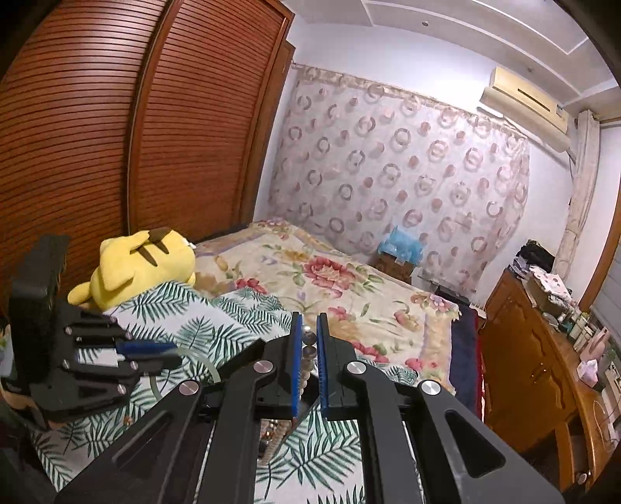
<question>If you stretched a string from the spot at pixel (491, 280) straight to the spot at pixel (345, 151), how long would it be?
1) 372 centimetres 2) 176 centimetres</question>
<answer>2</answer>
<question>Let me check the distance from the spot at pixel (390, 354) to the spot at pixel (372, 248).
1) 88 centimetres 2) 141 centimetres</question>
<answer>2</answer>
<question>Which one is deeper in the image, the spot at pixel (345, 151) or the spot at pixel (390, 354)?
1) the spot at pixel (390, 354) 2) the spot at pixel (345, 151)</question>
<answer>2</answer>
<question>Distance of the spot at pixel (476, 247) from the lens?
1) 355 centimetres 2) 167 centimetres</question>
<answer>2</answer>
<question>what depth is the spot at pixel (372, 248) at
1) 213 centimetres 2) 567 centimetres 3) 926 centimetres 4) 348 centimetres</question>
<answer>1</answer>
